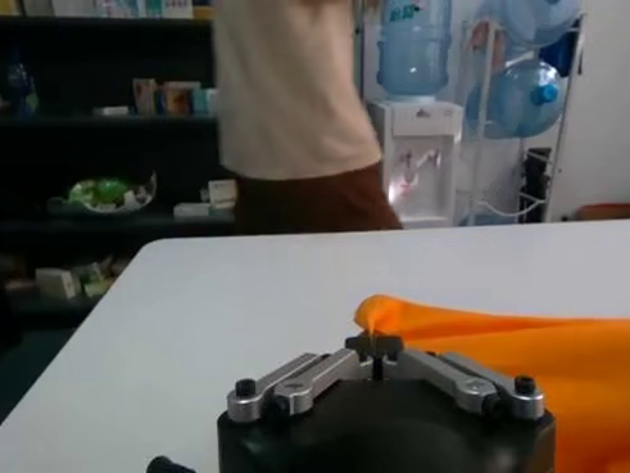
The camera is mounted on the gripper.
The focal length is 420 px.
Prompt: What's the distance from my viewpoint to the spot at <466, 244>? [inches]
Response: 22.5 inches

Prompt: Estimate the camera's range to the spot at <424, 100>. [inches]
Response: 60.4 inches

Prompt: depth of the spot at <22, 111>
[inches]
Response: 62.1 inches

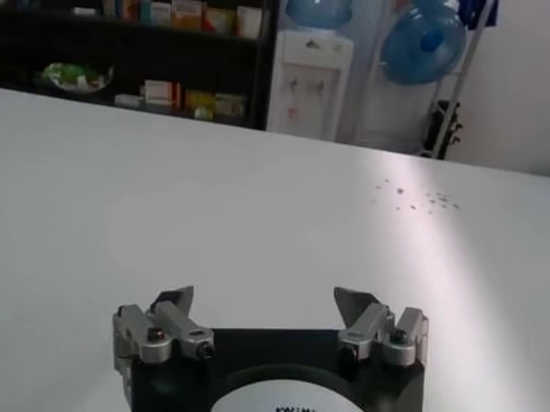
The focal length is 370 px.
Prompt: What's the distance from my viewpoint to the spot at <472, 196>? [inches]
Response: 20.6 inches

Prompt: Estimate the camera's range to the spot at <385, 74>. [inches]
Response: 60.0 inches

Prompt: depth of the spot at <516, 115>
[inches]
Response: 71.7 inches

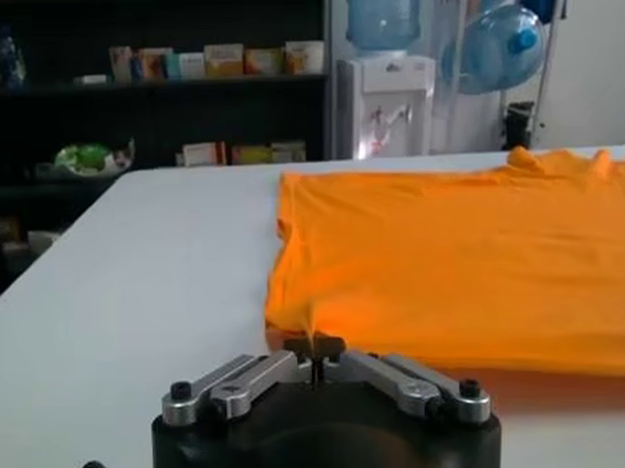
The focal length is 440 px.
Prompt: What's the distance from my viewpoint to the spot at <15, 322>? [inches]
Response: 12.8 inches

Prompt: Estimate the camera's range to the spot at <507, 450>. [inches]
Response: 8.7 inches

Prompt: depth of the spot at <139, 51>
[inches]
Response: 68.0 inches

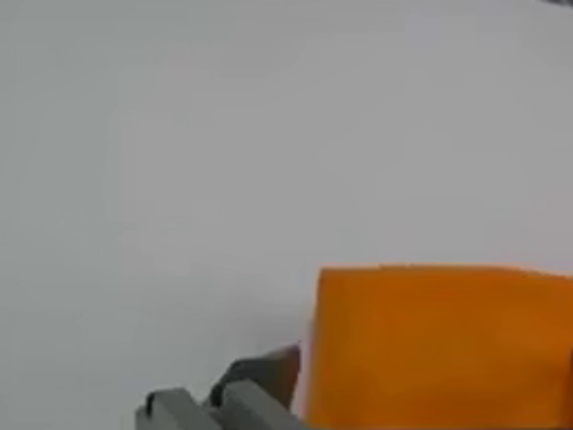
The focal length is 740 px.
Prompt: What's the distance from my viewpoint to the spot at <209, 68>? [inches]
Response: 16.3 inches

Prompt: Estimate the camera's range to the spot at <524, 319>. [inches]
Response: 10.3 inches

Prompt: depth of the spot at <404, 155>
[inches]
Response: 15.1 inches

